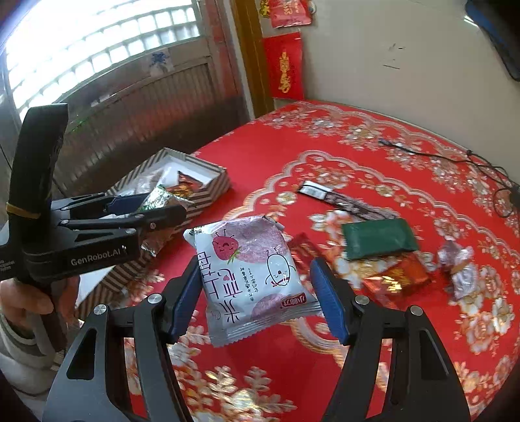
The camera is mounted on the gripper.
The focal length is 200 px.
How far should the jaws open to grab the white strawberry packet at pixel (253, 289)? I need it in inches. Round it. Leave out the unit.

2

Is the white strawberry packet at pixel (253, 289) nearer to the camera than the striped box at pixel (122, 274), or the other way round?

white strawberry packet

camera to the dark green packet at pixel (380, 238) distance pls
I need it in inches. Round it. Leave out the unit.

8

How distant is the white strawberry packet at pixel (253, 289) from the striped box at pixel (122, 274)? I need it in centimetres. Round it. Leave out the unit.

22

